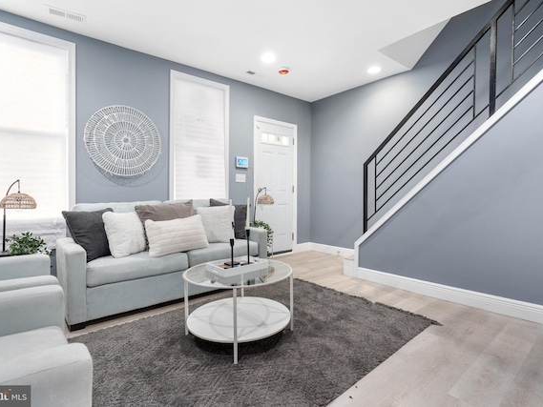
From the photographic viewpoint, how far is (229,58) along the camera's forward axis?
3.71 meters

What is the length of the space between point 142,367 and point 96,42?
331cm

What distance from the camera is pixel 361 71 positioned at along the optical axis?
4135 mm

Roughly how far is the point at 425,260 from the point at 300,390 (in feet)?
7.15

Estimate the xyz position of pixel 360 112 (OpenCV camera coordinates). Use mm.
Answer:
(1416, -1446, 4730)

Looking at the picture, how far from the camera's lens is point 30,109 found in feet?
9.48

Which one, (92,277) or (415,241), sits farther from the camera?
(415,241)

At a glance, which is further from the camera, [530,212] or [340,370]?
[530,212]

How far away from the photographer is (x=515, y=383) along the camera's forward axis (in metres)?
1.66

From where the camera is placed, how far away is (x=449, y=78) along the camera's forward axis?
369 cm

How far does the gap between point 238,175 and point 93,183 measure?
75.6 inches

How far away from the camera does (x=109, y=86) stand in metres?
3.29

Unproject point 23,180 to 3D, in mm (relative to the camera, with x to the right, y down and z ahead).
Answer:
(-2403, -221, 2853)

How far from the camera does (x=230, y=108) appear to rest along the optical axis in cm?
438

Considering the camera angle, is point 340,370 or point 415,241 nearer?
point 340,370

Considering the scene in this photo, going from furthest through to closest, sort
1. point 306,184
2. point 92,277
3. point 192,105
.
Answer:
point 306,184
point 192,105
point 92,277

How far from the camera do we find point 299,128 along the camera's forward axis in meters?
5.36

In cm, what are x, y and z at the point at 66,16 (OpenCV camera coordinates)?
(-195, -177, 280)

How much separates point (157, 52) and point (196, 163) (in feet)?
4.58

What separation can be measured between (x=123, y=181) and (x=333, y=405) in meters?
3.08

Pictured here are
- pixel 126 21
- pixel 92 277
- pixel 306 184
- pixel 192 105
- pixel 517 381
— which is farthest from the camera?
pixel 306 184

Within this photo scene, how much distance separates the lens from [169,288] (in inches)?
108

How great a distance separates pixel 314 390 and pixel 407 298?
1.83 m
